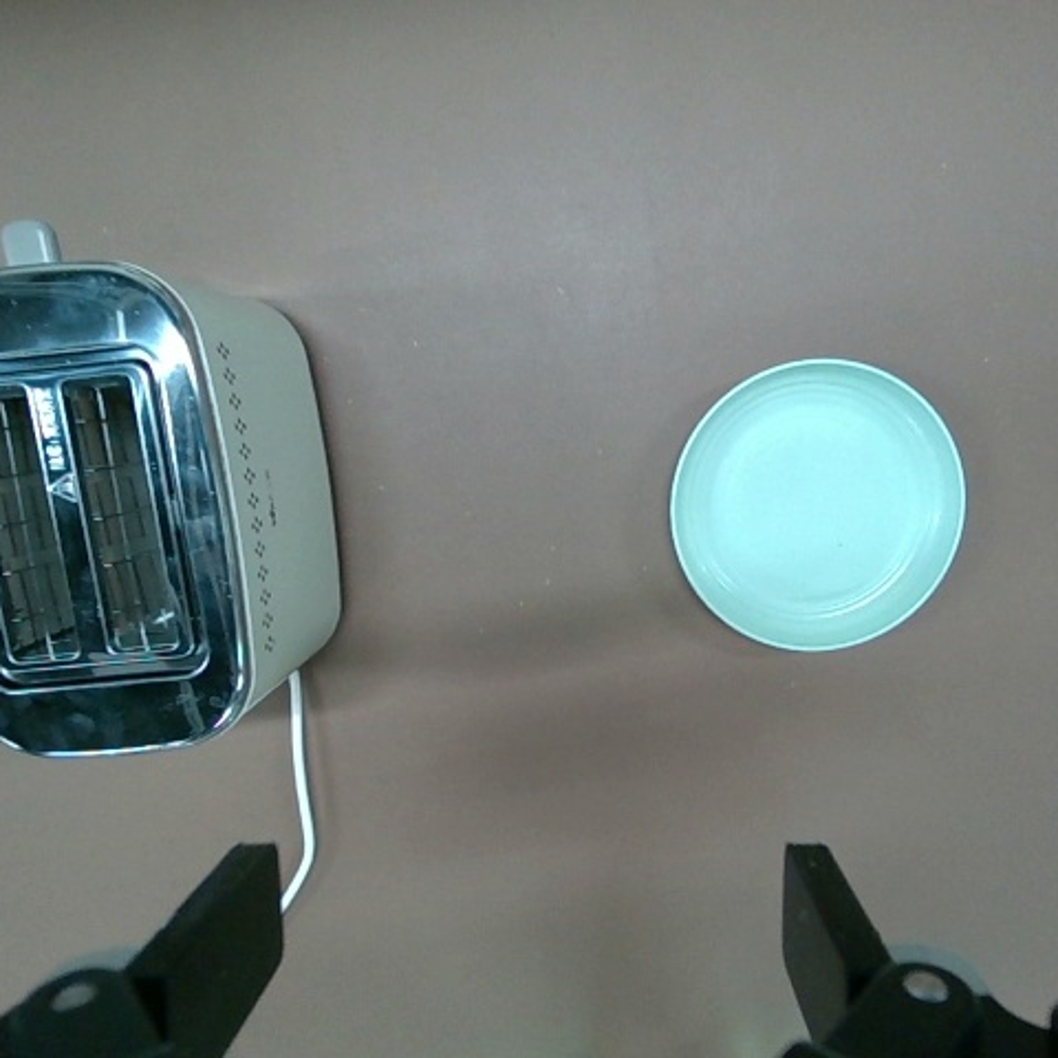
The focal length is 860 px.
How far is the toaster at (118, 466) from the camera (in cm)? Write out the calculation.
True span ≈ 24.2 cm
Edge pixels: (87, 263), (162, 745)
Span in the image = √((162 - 87)² + (745 - 263)²) = 488 px
Distance from the camera = focal length × true span / span in the image = 860 × 24.2 / 488 = 42.6 cm
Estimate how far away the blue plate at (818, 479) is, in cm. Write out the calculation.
True span ≈ 19.9 cm
Edge pixels: (671, 504), (964, 504)
Span in the image = 964 - 671 = 293 px
Distance from the camera = focal length × true span / span in the image = 860 × 19.9 / 293 = 58.4 cm
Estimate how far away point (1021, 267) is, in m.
0.573
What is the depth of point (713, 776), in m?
0.633
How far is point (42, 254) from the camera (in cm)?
44.8
